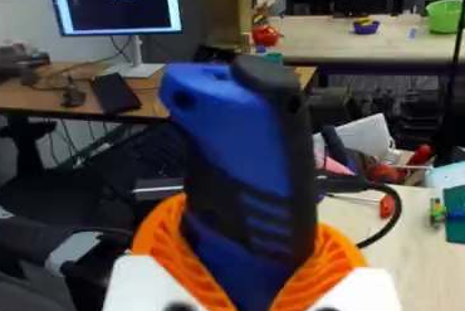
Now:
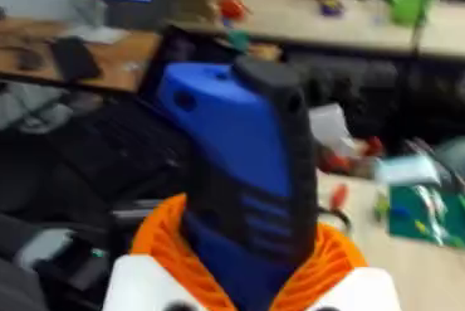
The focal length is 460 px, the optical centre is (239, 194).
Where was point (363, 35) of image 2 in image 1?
[401, 49]
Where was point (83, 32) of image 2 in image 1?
[123, 69]
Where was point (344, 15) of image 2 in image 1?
[380, 33]
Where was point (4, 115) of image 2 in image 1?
[53, 153]
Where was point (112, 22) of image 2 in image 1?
[150, 58]
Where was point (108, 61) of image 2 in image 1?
[145, 93]
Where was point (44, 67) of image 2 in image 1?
[86, 103]
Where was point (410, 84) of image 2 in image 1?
[455, 96]
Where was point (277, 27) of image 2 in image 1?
[310, 48]
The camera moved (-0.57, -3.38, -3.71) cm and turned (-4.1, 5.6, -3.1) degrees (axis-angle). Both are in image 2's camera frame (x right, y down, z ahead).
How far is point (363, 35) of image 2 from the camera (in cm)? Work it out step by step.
Match in image 1: (401, 49)
Lens distortion: small
Corrected for the turn = (401, 49) rotated by (4.1, -5.6, 3.1) degrees = (364, 25)
Shift in y = 25 - 35 = -10 px
Pixels from centre = 25 - 194 = -169 px
Depth = (focal length × move down - pixels from centre × move ahead) / shift = (460 × (-3.38) - (-169) × (-3.71)) / (-10) = (-1554.8 - 626.99) / (-10) = -2181.79 / (-10) = 218.2 cm
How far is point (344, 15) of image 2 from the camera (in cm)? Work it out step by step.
Match in image 1: (380, 33)
Lens distortion: small
Corrected for the turn = (380, 33) rotated by (4.1, -5.6, 3.1) degrees = (345, 7)
Shift in y = 7 - 15 = -8 px, too small to triangulate
Estimated depth ≈ 244.4 cm
